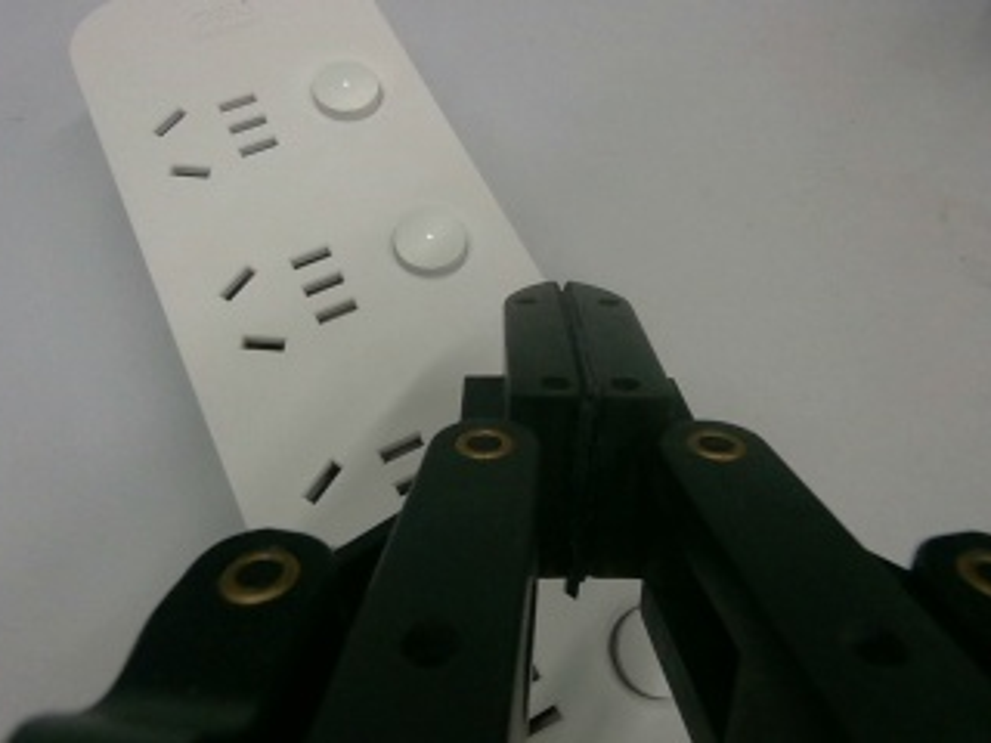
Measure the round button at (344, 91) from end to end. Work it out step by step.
Real size ≈ 1.5 cm
Opposite edges: (314, 91), (382, 91)
Apparent size = 382 − 314 = 68 px
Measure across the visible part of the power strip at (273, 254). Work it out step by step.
Real size ≈ 6.6 cm
Opposite edges: (162, 298), (477, 176)
Apparent size = √((477 − 162)² + (298 − 176)²) = 338 px
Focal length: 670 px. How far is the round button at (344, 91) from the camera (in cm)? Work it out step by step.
Depth = focal length × real size / apparent size = 670 × 1.5 / 68 = 14.8 cm
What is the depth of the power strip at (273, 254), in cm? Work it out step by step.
Depth = focal length × real size / apparent size = 670 × 6.6 / 338 = 13.1 cm
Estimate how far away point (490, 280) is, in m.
0.132
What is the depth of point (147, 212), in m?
0.132
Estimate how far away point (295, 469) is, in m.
0.115
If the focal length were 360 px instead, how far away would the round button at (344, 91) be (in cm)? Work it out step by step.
Depth = focal length × real size / apparent size = 360 × 1.5 / 68 = 7.9 cm
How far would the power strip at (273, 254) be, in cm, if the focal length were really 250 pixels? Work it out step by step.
Depth = focal length × real size / apparent size = 250 × 6.6 / 338 = 4.9 cm
